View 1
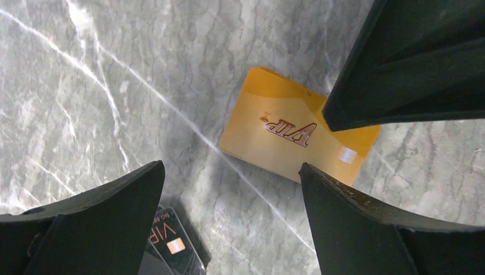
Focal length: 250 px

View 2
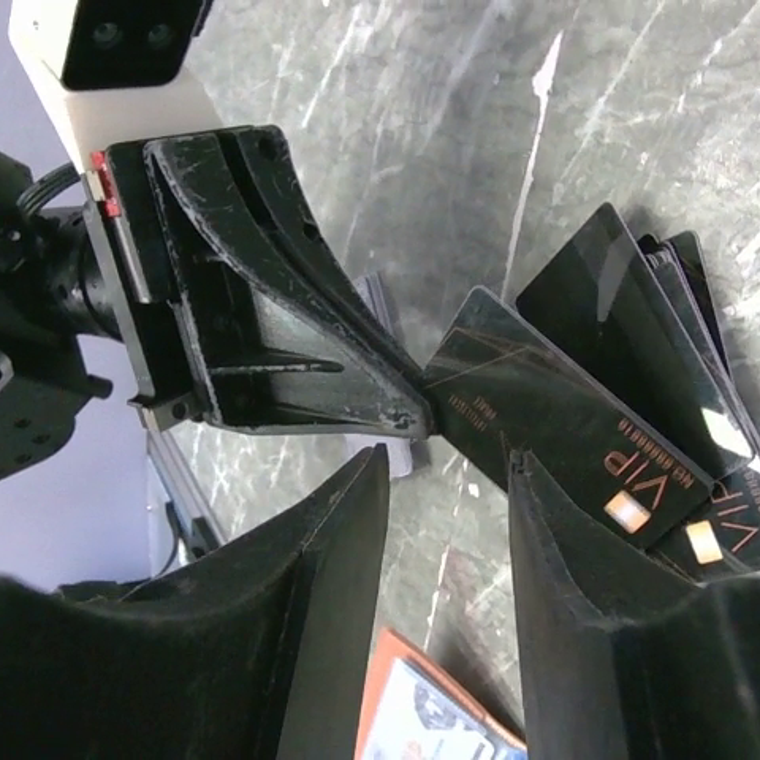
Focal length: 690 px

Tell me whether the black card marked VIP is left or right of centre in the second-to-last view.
left
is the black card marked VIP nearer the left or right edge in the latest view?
right
